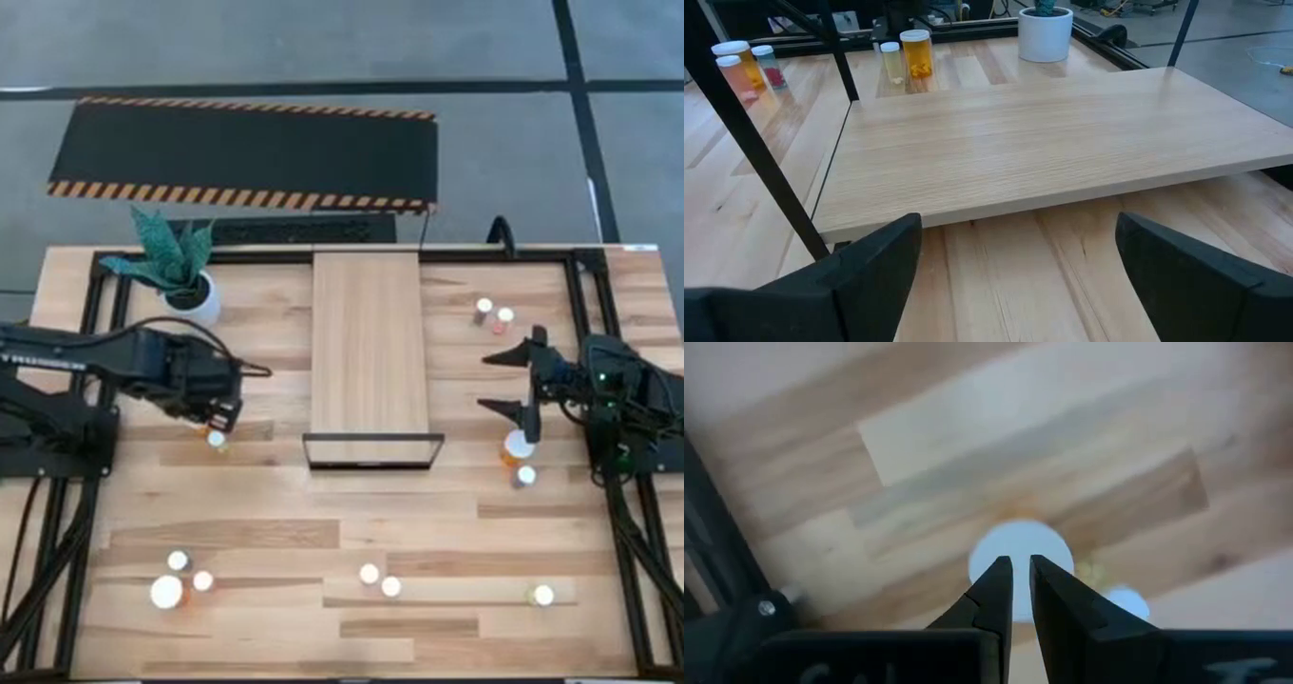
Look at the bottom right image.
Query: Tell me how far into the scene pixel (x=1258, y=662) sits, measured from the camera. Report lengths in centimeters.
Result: 3.6 cm.
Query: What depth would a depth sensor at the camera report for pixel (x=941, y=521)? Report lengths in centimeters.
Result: 19.8 cm.
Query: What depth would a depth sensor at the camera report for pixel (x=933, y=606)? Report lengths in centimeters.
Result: 20.9 cm.
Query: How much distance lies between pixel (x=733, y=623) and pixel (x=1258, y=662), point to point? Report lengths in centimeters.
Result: 23.4 cm.
